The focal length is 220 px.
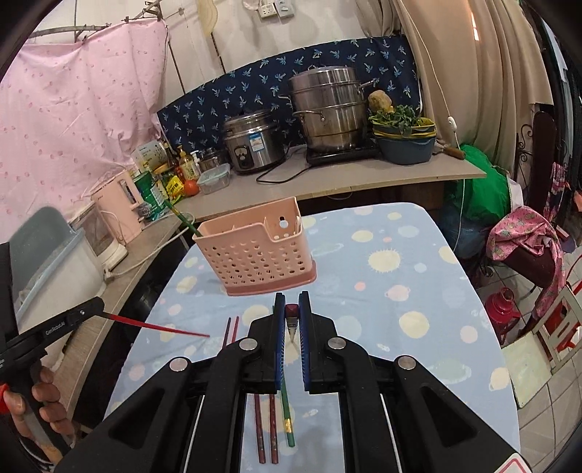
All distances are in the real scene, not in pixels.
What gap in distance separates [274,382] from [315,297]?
1.050 feet

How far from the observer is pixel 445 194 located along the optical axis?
2.417 ft

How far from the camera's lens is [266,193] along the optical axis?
0.722 meters

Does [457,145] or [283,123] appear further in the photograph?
[283,123]

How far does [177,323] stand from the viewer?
1.326ft

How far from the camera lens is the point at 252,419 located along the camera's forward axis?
22.9 cm

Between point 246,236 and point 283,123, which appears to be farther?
point 283,123

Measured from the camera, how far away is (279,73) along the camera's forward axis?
2.831 ft

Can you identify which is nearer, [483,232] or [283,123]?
[483,232]

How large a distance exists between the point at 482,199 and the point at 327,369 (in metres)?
0.939

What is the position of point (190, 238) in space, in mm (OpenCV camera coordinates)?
(-407, -24, 835)

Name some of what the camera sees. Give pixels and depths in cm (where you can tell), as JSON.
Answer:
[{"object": "green chopstick", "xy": [287, 418], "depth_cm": 22.1}, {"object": "table", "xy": [418, 277], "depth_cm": 33.9}, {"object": "red chopstick", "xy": [160, 328]}]

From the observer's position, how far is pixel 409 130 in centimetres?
55.0

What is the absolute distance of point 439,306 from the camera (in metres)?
0.283

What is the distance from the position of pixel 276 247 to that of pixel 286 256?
0.98 inches

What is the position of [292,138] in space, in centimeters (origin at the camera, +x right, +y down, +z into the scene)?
(-0.2, -57.0, 112.3)

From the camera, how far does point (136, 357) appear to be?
345 mm

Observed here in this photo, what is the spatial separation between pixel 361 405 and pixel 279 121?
47.94 inches
